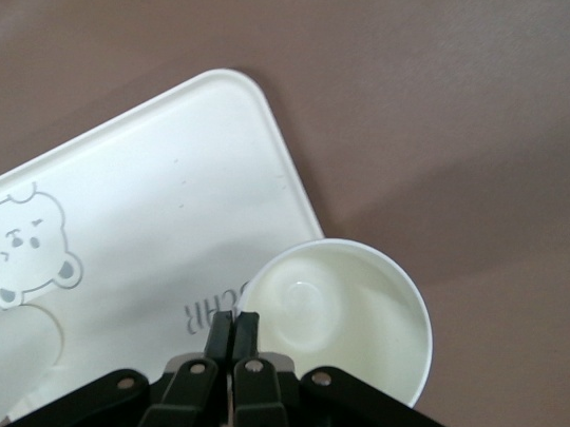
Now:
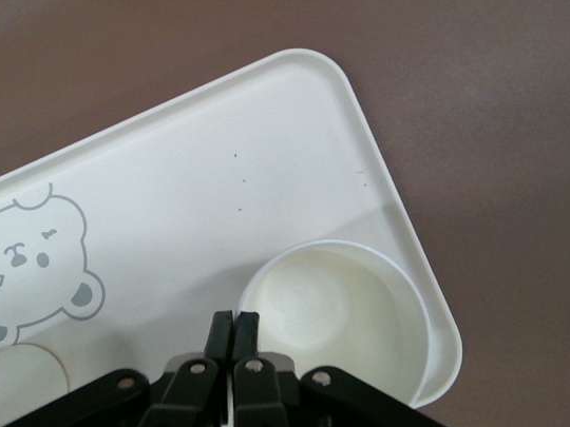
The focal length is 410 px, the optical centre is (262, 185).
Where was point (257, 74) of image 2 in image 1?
[190, 89]
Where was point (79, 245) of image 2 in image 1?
[60, 231]
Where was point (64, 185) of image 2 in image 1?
[44, 184]
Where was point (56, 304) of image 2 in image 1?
[48, 276]
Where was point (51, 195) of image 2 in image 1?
[35, 192]
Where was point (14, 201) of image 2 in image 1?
[8, 196]
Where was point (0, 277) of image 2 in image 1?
[5, 255]
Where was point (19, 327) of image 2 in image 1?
[23, 292]
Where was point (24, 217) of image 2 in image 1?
[17, 209]
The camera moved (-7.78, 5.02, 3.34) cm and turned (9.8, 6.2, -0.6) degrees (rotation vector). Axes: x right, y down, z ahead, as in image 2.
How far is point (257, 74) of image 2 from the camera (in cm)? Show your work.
Same point in image 1: (190, 89)
Lens distortion: small
Without the rotation = (190, 89) rotated by (-9.8, -6.2, 0.6) degrees = (146, 158)
Shift in x = 146 − 257 = -111 px
Pixels from centre = 146 − 262 = -116 px
Depth = (focal length × move right − pixels from centre × move ahead) ÷ shift = (410 × (-7.78) − (-116) × 3.34) ÷ (-111) = (-3189.8 − (-387.44)) ÷ (-111) = -2802.36 ÷ (-111) = 25.2 cm
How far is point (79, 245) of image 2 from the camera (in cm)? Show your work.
Same point in image 1: (60, 231)
Lens distortion: small
Without the rotation = (60, 231) rotated by (-9.8, -6.2, 0.6) degrees = (-8, 307)
Shift in x = -8 − 79 = -87 px
Pixels from centre = -8 − 262 = -270 px
Depth = (focal length × move right − pixels from centre × move ahead) ÷ shift = (410 × (-7.78) − (-270) × 3.34) ÷ (-87) = (-3189.8 − (-901.8)) ÷ (-87) = -2288 ÷ (-87) = 26.3 cm
